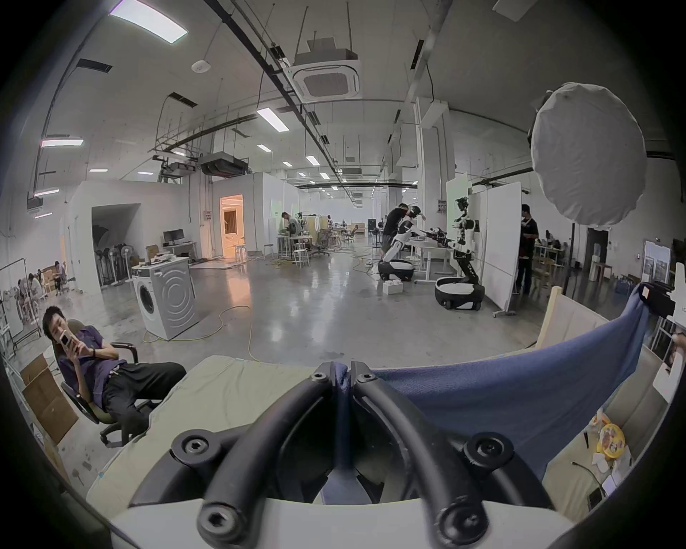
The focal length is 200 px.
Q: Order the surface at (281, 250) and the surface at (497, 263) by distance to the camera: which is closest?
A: the surface at (497, 263)
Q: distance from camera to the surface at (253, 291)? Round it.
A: 12 feet
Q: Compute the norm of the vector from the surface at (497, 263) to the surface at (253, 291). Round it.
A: 14 feet
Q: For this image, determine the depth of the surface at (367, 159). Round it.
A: 23 feet
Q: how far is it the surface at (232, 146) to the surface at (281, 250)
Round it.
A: 13 feet
